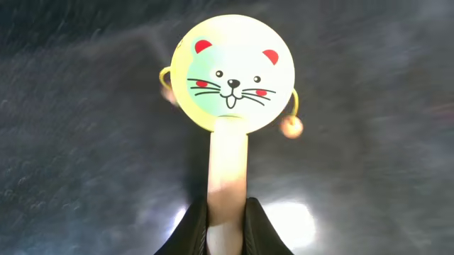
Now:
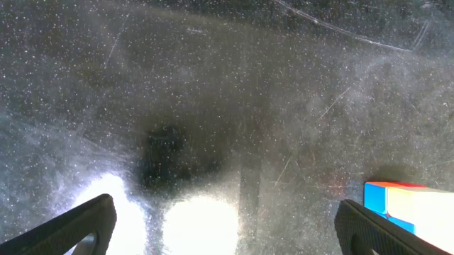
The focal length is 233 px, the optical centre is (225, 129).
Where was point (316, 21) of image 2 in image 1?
out of view
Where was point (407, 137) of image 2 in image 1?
out of view
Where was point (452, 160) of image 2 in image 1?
out of view
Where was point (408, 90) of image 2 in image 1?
out of view
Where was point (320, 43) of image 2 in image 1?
out of view
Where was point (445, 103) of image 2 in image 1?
out of view
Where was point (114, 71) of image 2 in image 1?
hidden
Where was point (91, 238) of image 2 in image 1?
on the gripper
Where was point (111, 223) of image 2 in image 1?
on the gripper
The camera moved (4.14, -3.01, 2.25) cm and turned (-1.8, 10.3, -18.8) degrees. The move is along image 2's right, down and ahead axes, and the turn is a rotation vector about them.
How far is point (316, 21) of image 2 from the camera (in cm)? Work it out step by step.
Match in image 1: out of view, so can't triangulate
Estimated depth: about 22.5 cm
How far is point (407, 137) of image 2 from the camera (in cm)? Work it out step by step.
Match in image 1: out of view, so can't triangulate
Estimated depth: about 24.6 cm
